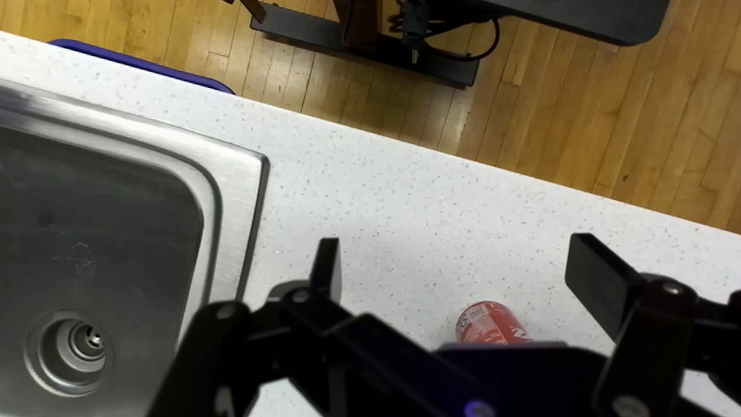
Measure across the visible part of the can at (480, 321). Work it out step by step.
Real size ≈ 5.7 cm
Edge pixels: (457, 321), (520, 323)
Size in pixels = √((520 − 457)² + (323 − 321)²) = 63 px
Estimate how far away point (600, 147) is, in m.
1.288
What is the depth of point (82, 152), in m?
0.377
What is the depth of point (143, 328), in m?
0.407
